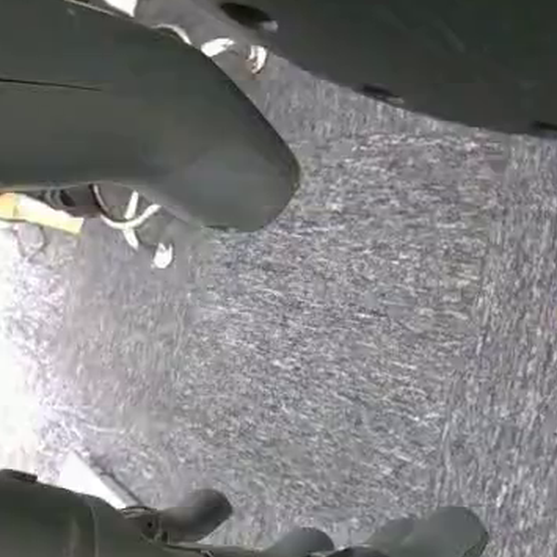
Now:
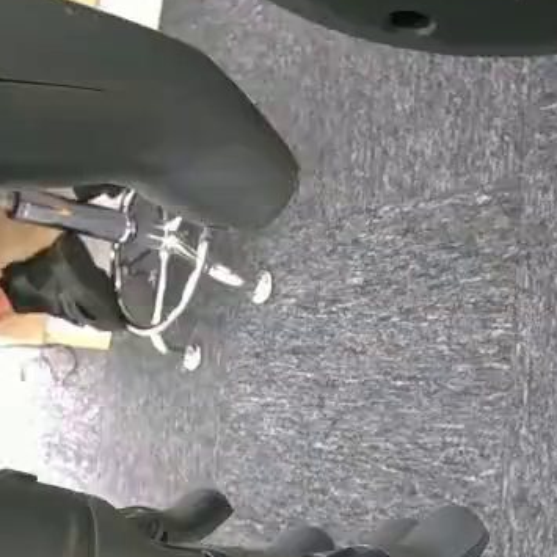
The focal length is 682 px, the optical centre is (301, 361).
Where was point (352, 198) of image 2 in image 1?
[343, 120]
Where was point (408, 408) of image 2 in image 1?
[367, 342]
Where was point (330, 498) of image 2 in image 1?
[280, 415]
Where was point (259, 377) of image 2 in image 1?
[227, 287]
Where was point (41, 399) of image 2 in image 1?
[7, 272]
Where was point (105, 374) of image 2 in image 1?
[74, 258]
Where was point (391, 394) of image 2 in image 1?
[353, 325]
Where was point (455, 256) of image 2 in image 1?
[435, 199]
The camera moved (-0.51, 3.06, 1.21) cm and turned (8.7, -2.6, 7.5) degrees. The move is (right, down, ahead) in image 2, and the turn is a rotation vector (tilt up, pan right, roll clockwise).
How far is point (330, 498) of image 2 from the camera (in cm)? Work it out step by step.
Same point in image 1: (280, 415)
Lens distortion: small
Without the rotation = (280, 415) rotated by (-8.7, 2.6, -7.5) degrees = (325, 521)
Parallax in y = 521 − 498 = 23 px
Pixels from centre = 521 − 361 = 160 px
Depth = (focal length × move down − pixels from centre × move ahead) / parallax = (682 × 3.06 − 160 × 1.21) / 23 = (2086.92 − 193.6) / 23 = 1893.32 / 23 = 82.3 cm
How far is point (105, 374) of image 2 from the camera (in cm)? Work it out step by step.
Same point in image 1: (74, 258)
Lens distortion: small
Without the rotation = (74, 258) rotated by (-8.7, 2.6, -7.5) degrees = (105, 390)
Parallax in y = 390 − 374 = 16 px
Pixels from centre = 390 − 361 = 29 px
Depth = (focal length × move down − pixels from centre × move ahead) / parallax = (682 × 3.06 − 29 × 1.21) / 16 = (2086.92 − 35.09) / 16 = 2051.83 / 16 = 128.2 cm
